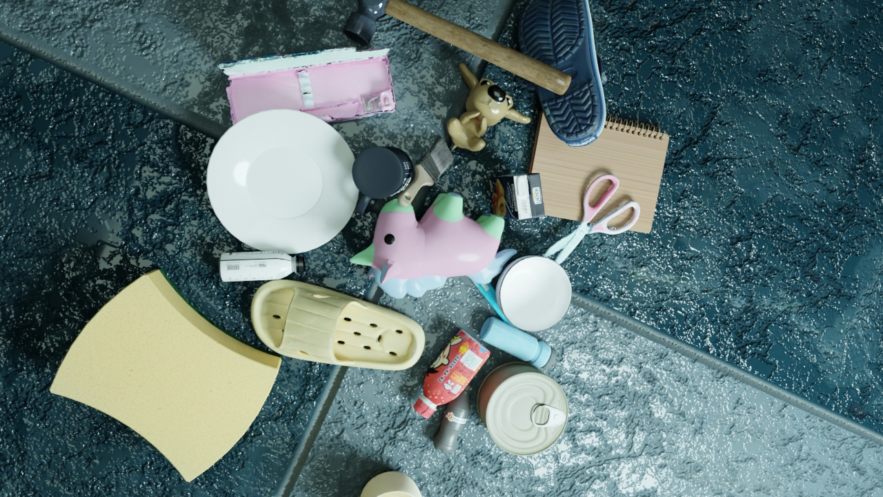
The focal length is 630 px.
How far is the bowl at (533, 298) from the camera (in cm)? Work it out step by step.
Edges: (533, 255), (533, 332)
True size across the line of sight ≈ 11.6 cm
Apparent size = 332 - 255 = 77 px
Distance = focal length * true size / apparent size = 630 * 11.6 / 77 = 94.9 cm
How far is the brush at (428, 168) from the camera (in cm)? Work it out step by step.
Edges: (448, 147), (400, 204)
True size across the line of sight ≈ 10.7 cm
Apparent size = sqrt((448 - 400)^2 + (204 - 147)^2) = 75 px
Distance = focal length * true size / apparent size = 630 * 10.7 / 75 = 89.9 cm
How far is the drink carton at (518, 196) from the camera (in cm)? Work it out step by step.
Edges: (491, 198), (542, 198)
True size across the line of sight ≈ 7.5 cm
Apparent size = 542 - 491 = 51 px
Distance = focal length * true size / apparent size = 630 * 7.5 / 51 = 92.6 cm
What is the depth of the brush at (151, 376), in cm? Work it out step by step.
Edges: (89, 320), (246, 431)
True size across the line of sight ≈ 26.8 cm
Apparent size = sqrt((246 - 89)^2 + (431 - 320)^2) = 192 px
Distance = focal length * true size / apparent size = 630 * 26.8 / 192 = 87.9 cm
